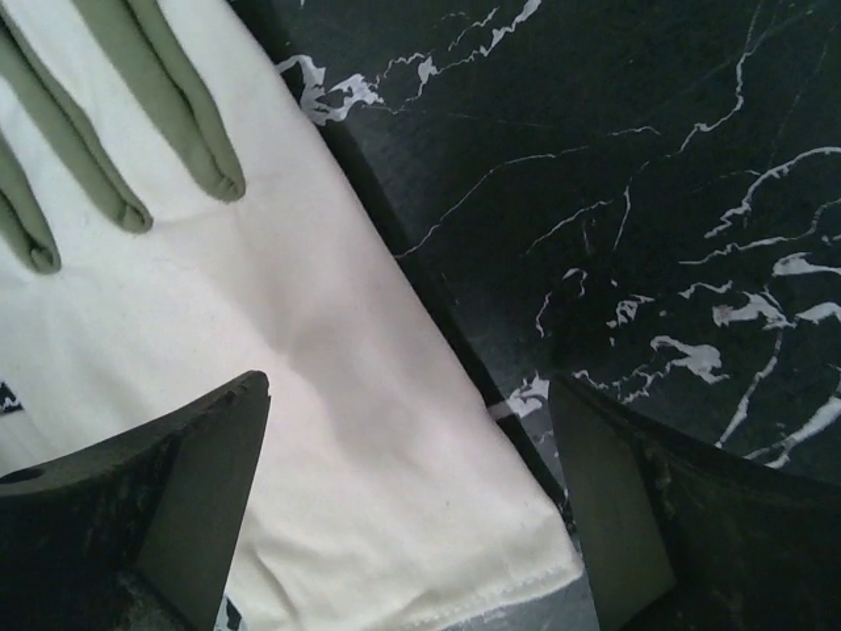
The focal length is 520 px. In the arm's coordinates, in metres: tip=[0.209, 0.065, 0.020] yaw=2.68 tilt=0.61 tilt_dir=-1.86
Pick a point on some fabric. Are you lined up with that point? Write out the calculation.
Fabric: pixel (398, 515)
Going straight down, the gripper lands at: (413, 368)
Error right in the image ≈ -0.005 m
Error up in the image ≈ -0.055 m
Image right, in the arm's axes = (cos(yaw), sin(yaw)) = (cos(2.68), sin(2.68)) = (-0.895, 0.445)
Image up, in the arm's axes = (-sin(yaw), cos(yaw)) = (-0.445, -0.895)
Move = error right * image right + error up * image up = -0.005 * (-0.895, 0.445) + (-0.055) * (-0.445, -0.895) = (0.029, 0.047) m
Goal = tip + move = (0.209, 0.065) + (0.029, 0.047) = (0.238, 0.112) m
Distance to move = sqrt(0.029^2 + 0.047^2) = 0.055 m
Lined up (within 0.02 m)? 0.055 >= 0.02, so no
